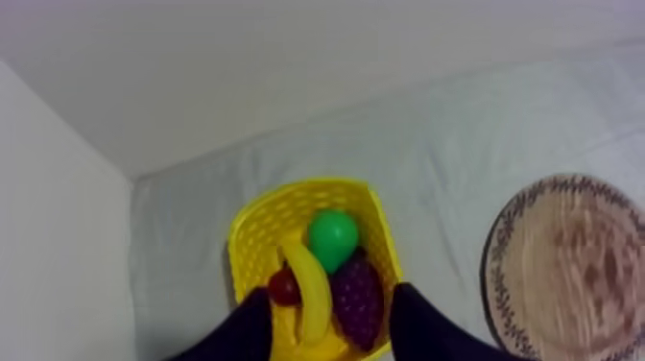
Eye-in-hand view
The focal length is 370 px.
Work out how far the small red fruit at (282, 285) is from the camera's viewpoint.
0.473 m

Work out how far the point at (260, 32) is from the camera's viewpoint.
0.481 m

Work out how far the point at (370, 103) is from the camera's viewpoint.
0.639 m

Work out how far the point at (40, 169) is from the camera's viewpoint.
0.426 m

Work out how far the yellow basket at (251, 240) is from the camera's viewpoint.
0.462 m

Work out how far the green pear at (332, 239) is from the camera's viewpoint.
0.471 m

